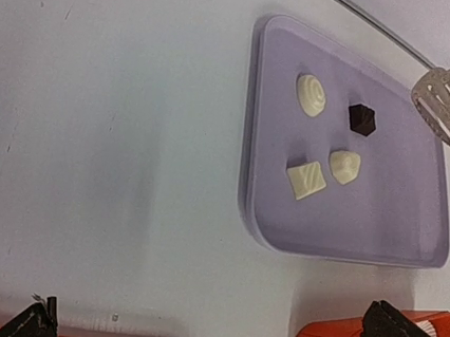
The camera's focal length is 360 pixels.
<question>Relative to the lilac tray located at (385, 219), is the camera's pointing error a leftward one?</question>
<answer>yes</answer>
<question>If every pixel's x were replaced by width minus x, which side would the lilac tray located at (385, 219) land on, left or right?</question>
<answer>left</answer>
